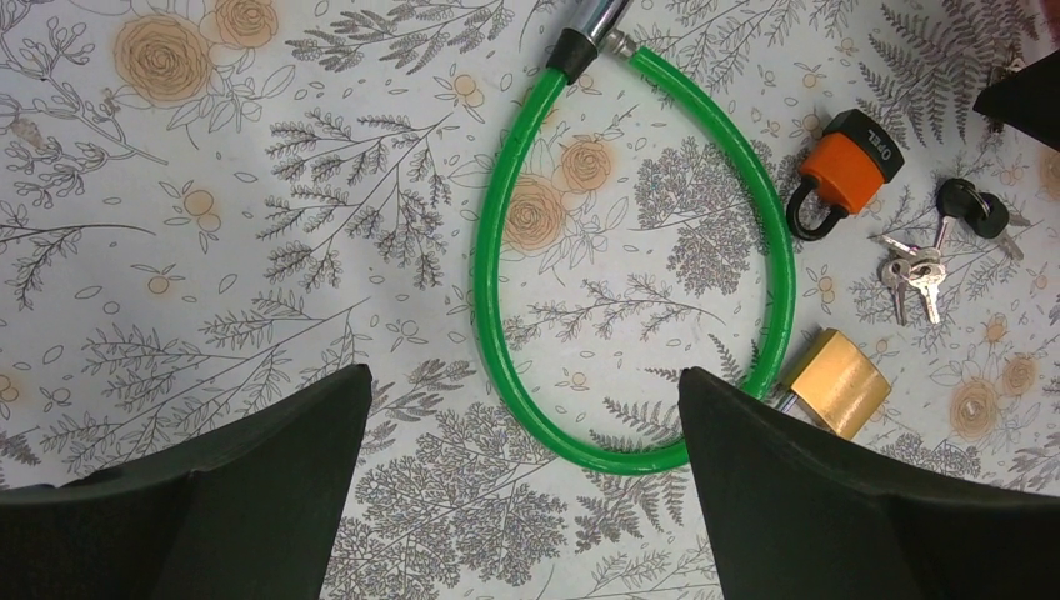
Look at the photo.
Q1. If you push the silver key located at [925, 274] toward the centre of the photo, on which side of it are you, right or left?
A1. right

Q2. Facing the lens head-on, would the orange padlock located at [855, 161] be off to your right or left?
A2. left

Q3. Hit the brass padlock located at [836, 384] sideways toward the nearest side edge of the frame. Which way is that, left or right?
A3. right

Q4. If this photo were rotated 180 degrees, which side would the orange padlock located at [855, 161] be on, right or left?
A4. left

